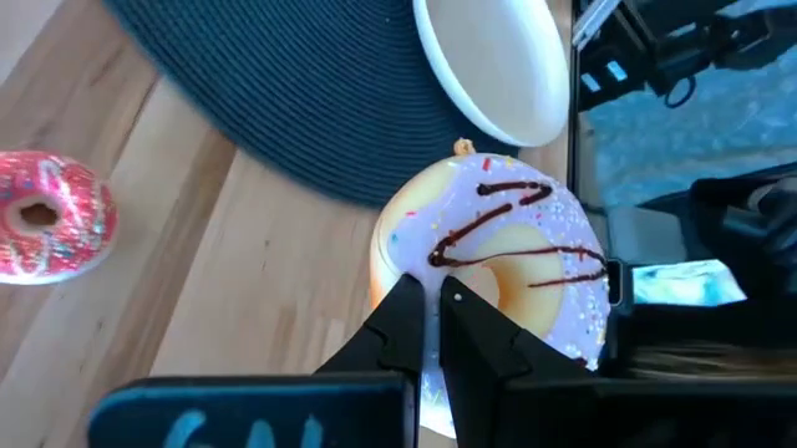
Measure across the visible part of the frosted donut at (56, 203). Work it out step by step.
True size ~ 4.6 cm
Edge pixels: (59, 157), (59, 280)
Size in the image = 280 - 157 = 123 px
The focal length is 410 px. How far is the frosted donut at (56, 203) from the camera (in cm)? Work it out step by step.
Depth = focal length * true size / size in the image = 410 * 4.6 / 123 = 15.3 cm
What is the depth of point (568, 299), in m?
0.131
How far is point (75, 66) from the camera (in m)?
0.173
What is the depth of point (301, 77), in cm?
24.3
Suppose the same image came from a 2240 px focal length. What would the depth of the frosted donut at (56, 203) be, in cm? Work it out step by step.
Depth = focal length * true size / size in the image = 2240 * 4.6 / 123 = 83.8 cm
